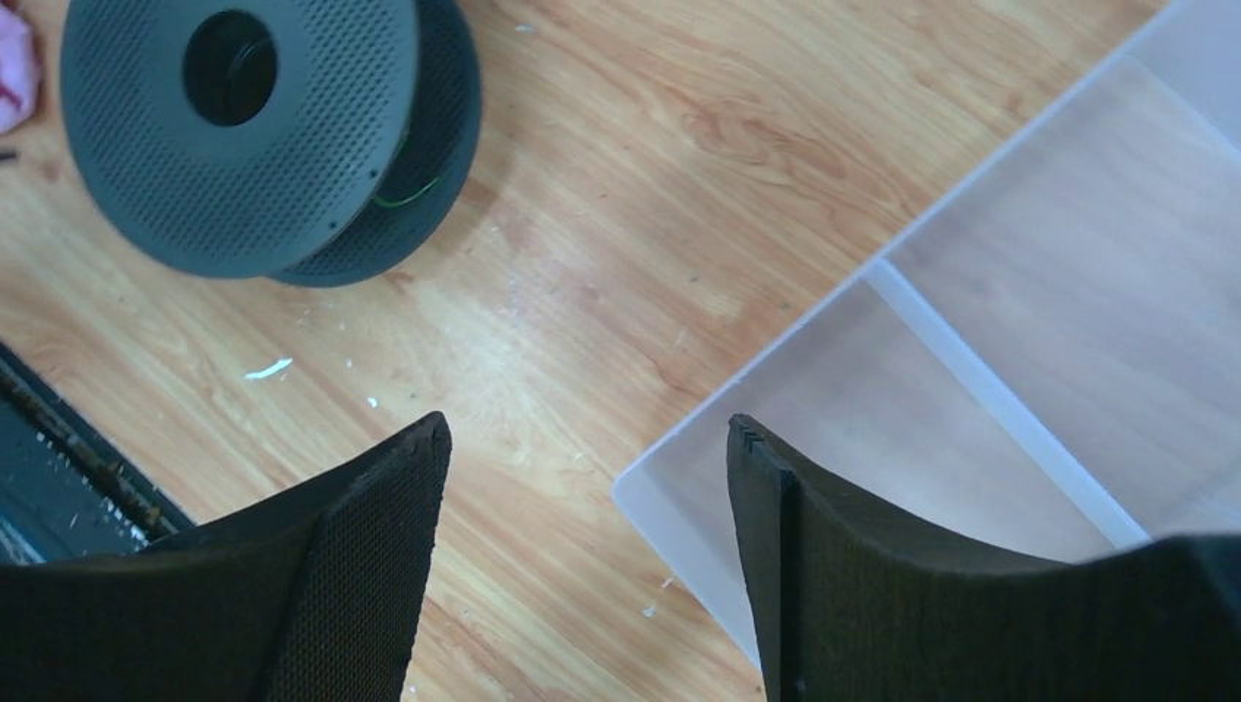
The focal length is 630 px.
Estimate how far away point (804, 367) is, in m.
0.30
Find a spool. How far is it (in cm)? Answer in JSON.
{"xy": [272, 120], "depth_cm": 28.7}
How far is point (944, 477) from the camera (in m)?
0.29
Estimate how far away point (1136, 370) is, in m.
0.27
